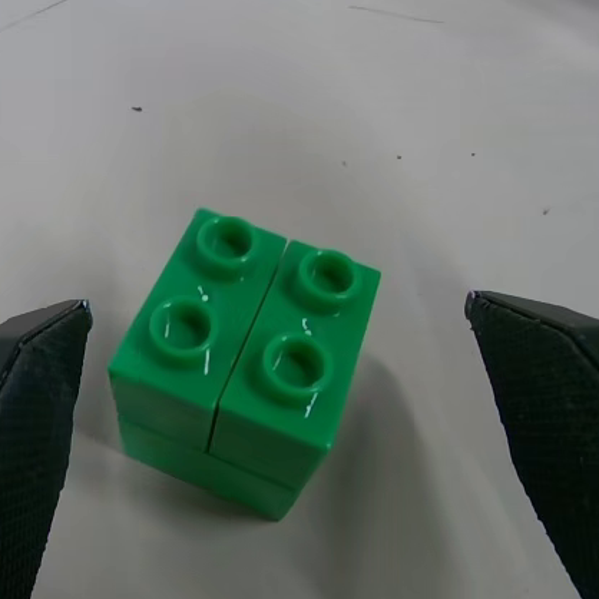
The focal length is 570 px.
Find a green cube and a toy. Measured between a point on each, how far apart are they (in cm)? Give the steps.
Green cube: at (171, 364), depth ≈ 7.9 cm
Toy: at (232, 367), depth ≈ 8.1 cm
Gap in the image plane ≈ 0.9 cm
Depth gap = 8.1 - 7.9 = 0.2 cm
Distance = √(gap in the image plane² + depth gap²) = √(0.9² + 0.2²) = 0.9 cm
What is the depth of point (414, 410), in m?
0.11
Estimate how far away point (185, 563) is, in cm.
9.1
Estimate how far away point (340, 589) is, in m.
0.09
